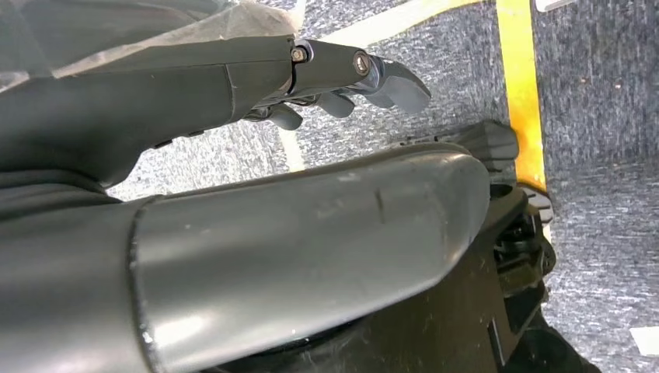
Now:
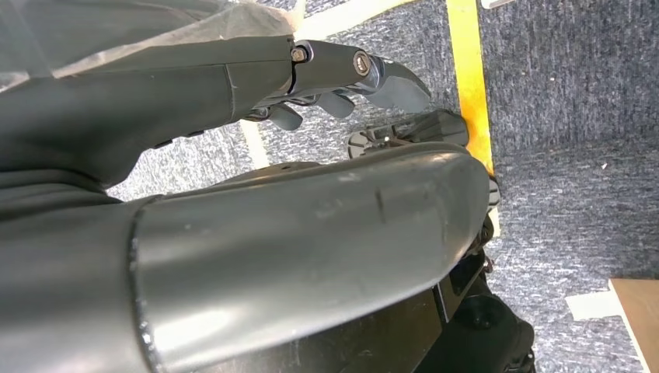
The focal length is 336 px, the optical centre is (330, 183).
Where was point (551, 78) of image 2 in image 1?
[616, 86]
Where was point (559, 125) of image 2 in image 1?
[625, 137]
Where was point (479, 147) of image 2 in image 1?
[530, 160]
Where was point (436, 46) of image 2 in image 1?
[484, 53]
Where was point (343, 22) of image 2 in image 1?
[384, 31]
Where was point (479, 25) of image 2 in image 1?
[532, 29]
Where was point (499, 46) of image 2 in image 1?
[555, 51]
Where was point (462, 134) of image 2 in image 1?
[512, 146]
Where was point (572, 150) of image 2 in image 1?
[641, 165]
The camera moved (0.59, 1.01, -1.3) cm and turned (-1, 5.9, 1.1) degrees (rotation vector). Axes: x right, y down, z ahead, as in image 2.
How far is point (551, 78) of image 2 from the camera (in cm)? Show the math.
In image 1: (616, 86)
Lens distortion: small
Corrected for the turn = (616, 86) rotated by (1, -5.9, -1.1) degrees = (560, 82)
Disparity in x = 560 - 551 = 9 px, too small to triangulate
Depth ~ 51.0 cm
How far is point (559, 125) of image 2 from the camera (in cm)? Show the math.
In image 1: (625, 137)
Lens distortion: small
Corrected for the turn = (625, 137) rotated by (1, -5.9, -1.1) degrees = (568, 130)
Disparity in x = 568 - 559 = 9 px, too small to triangulate
Depth ~ 53.1 cm
